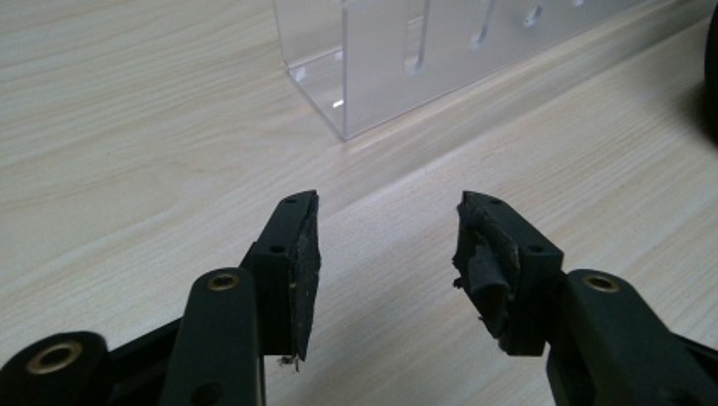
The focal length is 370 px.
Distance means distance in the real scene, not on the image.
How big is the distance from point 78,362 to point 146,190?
0.135 meters

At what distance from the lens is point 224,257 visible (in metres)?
0.154

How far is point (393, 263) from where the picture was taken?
6.09 inches

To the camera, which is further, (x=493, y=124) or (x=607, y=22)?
(x=607, y=22)

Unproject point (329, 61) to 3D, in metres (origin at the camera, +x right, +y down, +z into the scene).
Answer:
(-0.018, -0.085, 0.220)

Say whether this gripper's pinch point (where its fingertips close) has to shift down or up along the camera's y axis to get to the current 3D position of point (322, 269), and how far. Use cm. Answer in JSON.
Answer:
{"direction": "down", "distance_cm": 2.0}

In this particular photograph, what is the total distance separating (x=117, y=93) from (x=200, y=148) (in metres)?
0.067

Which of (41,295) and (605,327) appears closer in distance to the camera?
(605,327)

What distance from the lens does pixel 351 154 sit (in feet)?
0.605

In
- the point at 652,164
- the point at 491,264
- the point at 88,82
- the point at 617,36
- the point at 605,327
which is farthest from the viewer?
the point at 617,36

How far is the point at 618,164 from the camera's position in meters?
0.187

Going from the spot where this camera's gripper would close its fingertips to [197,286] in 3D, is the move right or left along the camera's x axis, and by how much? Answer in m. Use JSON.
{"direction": "left", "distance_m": 0.040}

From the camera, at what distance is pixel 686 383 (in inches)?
1.83

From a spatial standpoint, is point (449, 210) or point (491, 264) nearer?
point (491, 264)

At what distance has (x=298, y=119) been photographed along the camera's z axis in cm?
19.6

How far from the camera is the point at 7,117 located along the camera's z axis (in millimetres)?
192

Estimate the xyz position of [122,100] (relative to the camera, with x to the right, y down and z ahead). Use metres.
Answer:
(-0.130, -0.056, 0.200)

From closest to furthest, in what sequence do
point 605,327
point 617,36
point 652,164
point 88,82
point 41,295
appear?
point 605,327 < point 41,295 < point 652,164 < point 88,82 < point 617,36

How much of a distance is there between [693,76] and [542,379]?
0.719ft

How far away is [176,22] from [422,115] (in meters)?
0.174

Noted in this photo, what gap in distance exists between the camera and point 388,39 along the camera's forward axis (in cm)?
14.7

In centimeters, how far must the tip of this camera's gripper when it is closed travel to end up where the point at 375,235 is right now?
4.8

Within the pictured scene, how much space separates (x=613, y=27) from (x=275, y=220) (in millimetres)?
282

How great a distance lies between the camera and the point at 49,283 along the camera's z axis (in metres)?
0.146

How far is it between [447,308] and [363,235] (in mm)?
46

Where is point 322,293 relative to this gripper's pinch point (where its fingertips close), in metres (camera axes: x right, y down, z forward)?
(-0.024, 0.029, 0.033)

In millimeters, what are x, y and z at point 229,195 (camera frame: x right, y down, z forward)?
(-60, -4, 170)
